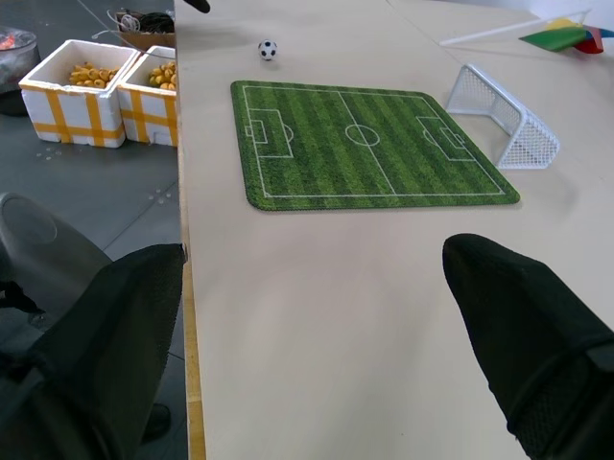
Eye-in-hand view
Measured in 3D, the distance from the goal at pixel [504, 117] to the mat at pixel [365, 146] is one hundred ninety-one millimetres.
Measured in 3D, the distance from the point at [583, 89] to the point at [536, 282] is six hundred forty-eight millimetres.
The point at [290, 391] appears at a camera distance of one hundred seventy-six millimetres.
